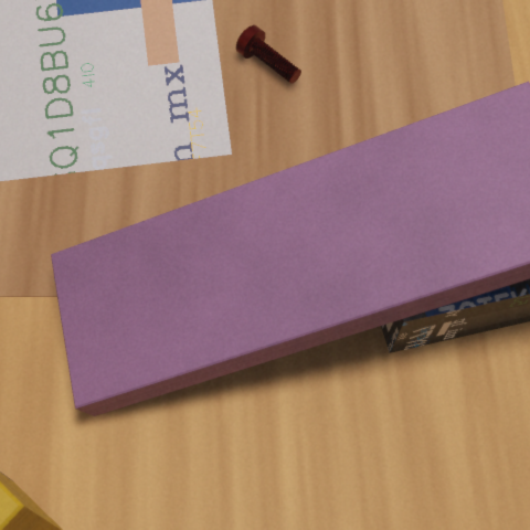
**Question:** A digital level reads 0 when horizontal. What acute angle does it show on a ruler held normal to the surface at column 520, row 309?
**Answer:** approximately 0°

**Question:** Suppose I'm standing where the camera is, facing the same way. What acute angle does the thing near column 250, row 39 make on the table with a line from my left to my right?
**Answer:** approximately 44°

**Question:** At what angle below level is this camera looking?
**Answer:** approximately 66°

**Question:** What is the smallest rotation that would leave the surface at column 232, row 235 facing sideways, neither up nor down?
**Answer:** approximately 73°

